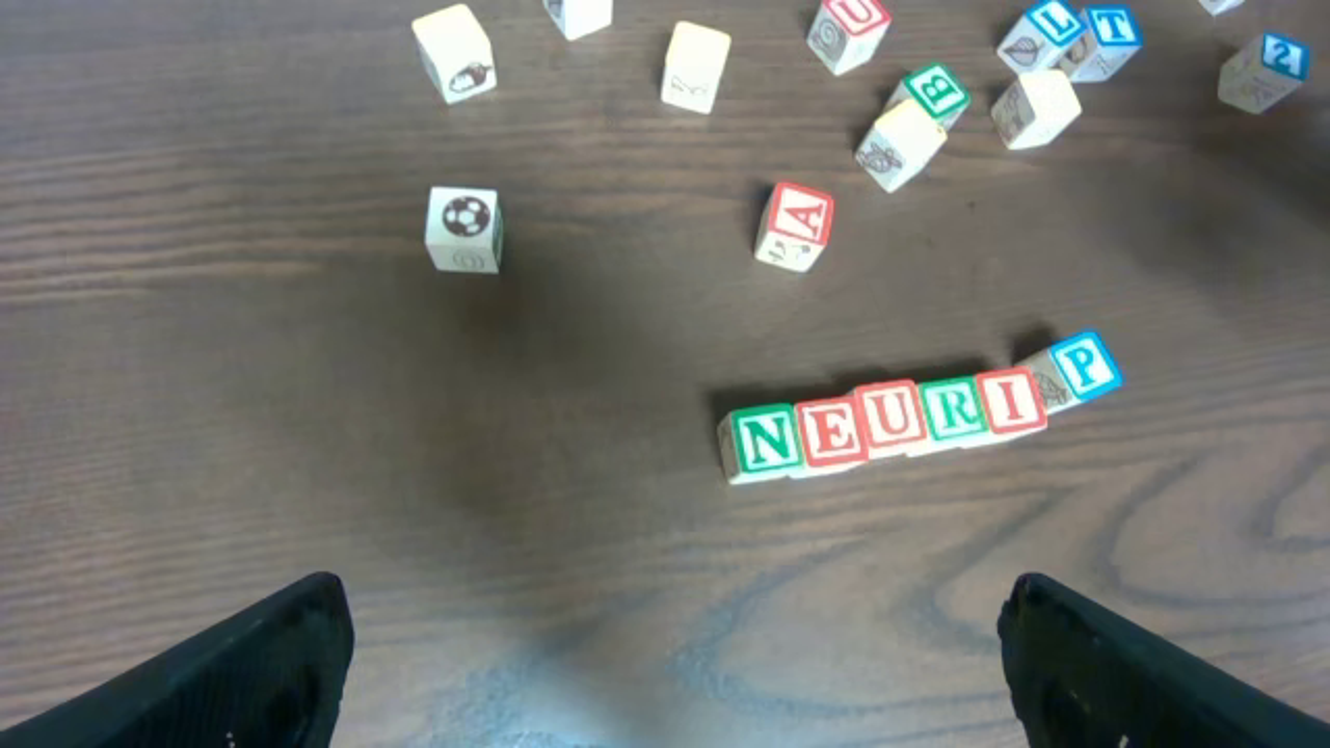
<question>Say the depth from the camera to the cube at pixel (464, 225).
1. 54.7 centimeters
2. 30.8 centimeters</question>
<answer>2.</answer>
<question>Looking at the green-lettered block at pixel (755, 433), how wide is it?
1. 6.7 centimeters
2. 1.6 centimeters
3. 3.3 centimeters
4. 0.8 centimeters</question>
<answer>3.</answer>
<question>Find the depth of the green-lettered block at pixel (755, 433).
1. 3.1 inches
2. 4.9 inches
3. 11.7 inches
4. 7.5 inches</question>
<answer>3.</answer>
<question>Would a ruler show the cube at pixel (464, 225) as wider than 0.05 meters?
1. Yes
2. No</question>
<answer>2.</answer>
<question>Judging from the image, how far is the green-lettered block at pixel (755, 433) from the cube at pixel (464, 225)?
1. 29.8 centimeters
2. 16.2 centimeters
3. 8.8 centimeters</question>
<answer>2.</answer>
